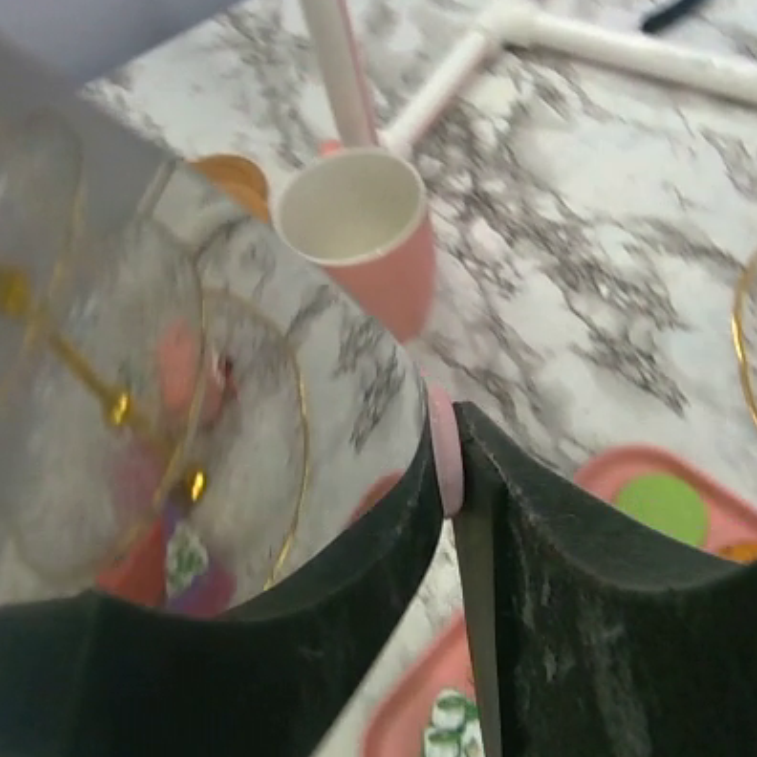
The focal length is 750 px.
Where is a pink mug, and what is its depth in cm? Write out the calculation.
Location: (352, 215)
Opposite edges: (307, 169), (435, 278)
Size in pixels = √((435 − 307)² + (278 − 169)²) = 168 px
Real size ≈ 9.5 cm
Depth = focal length × real size / size in pixels = 750 × 9.5 / 168 = 42.4 cm
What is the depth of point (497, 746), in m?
0.097
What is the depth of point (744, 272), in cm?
44.4
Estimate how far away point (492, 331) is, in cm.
45.7
